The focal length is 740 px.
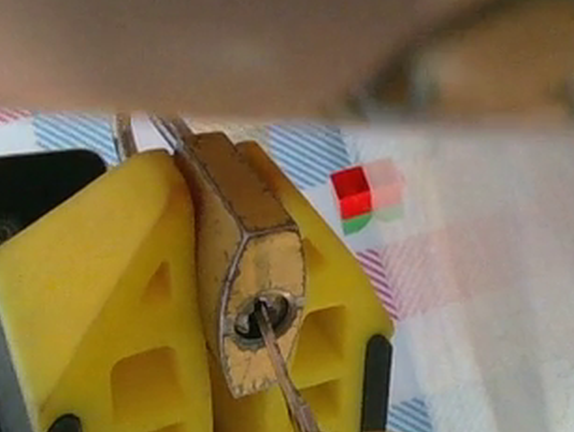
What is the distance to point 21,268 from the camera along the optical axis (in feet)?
0.36

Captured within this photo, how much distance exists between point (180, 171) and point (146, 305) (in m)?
0.02

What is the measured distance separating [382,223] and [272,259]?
586mm

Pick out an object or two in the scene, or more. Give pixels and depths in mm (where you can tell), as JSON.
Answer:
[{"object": "thin key", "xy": [309, 421]}, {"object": "brass padlock", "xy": [257, 294], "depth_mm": 99}]

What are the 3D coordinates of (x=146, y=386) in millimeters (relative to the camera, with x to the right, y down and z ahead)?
(-20, 25, 108)

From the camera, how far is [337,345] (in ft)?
0.40

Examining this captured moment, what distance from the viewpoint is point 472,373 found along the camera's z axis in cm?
46.8

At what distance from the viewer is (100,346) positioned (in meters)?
0.10

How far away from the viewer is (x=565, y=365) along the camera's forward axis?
28.5 cm

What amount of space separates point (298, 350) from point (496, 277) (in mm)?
251

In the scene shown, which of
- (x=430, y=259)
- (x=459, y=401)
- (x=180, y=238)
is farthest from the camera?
(x=459, y=401)

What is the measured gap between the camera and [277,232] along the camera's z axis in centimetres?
9.6

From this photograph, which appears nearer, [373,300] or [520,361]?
[373,300]

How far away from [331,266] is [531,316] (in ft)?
0.74

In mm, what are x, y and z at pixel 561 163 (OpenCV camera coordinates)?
(89, -17, 233)

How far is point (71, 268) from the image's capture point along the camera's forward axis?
10.4cm

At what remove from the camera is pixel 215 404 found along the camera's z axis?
125 millimetres

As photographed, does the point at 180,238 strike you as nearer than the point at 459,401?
Yes
